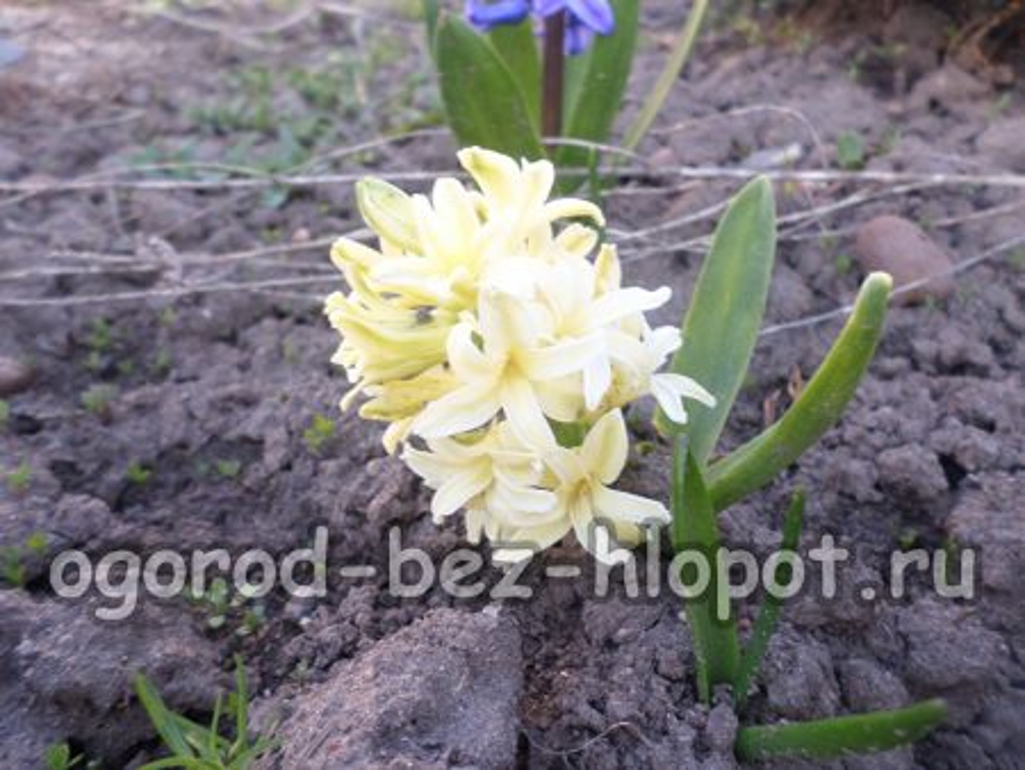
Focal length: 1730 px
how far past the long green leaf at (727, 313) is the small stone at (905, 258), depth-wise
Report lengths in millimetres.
115
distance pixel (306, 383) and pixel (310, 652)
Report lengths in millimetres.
125
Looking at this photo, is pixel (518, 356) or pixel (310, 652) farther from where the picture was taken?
pixel (310, 652)
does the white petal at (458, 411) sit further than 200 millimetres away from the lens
Yes
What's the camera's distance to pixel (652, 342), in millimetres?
414
